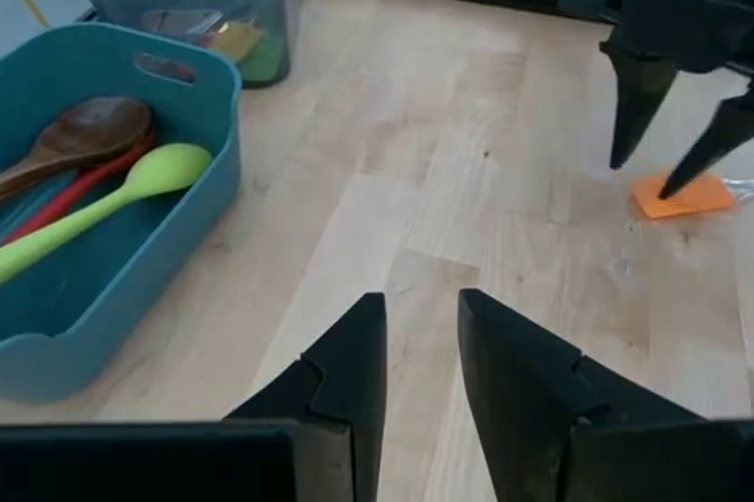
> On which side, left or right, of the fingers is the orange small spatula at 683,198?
Right.
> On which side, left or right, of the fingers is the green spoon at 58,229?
Left.
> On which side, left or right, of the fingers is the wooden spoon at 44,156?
Left.
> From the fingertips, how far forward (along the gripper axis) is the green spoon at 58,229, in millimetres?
138 millimetres.
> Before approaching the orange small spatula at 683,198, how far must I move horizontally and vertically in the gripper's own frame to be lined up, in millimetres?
186 millimetres right / 44 millimetres down.
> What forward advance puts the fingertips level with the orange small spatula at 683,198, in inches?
8.4 inches.
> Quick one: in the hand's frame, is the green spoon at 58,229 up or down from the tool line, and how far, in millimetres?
36 millimetres down.
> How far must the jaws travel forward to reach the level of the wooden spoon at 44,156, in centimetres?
18.6 centimetres.
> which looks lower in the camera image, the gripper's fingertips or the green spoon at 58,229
The gripper's fingertips.
